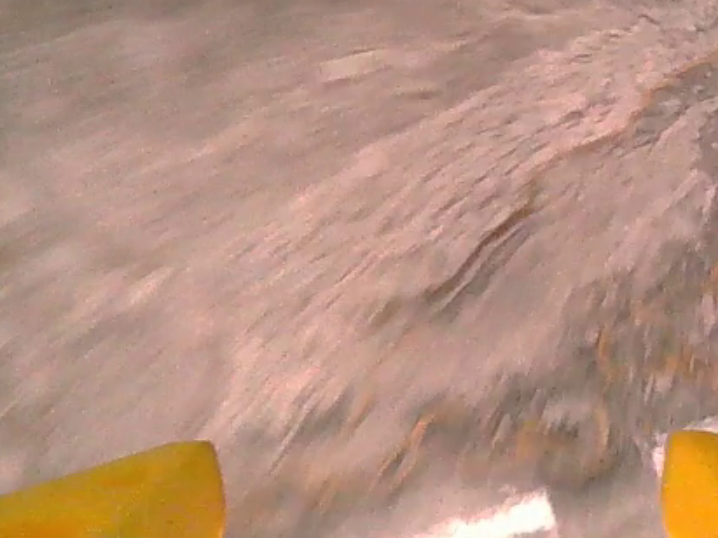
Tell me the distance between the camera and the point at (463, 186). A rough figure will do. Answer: About 152 mm.
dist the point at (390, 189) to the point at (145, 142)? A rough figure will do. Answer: Around 58 mm, point to point.
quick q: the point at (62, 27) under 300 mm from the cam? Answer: yes
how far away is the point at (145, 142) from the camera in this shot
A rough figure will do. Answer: I'd estimate 161 mm.
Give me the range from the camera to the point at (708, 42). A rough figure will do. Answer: Its depth is about 136 mm.
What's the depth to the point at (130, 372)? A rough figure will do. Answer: Around 177 mm.
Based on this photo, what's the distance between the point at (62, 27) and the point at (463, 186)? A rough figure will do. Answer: approx 98 mm
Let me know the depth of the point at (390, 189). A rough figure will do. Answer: The depth is 155 mm.
